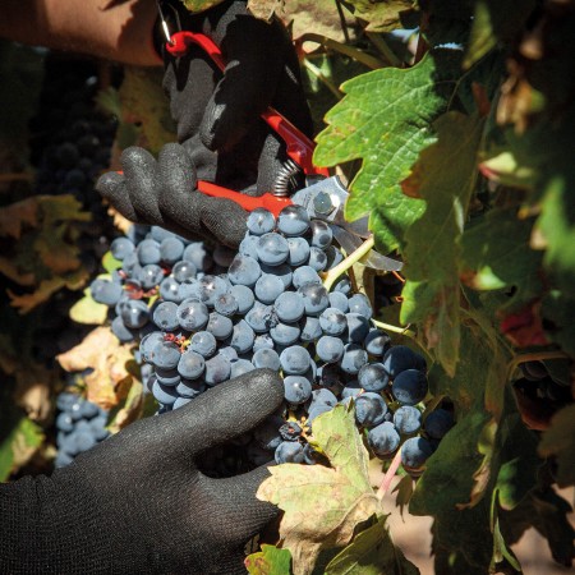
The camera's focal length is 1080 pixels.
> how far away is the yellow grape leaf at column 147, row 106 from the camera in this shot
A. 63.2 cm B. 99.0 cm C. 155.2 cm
A
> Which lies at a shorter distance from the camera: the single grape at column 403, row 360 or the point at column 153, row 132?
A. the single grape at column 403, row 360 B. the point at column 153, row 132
A
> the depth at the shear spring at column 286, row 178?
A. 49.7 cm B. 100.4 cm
A
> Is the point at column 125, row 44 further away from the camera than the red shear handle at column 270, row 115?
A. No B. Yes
B
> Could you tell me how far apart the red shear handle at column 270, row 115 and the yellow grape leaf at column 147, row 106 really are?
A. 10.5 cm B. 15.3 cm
B
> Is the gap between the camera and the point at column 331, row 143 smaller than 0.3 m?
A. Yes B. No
B
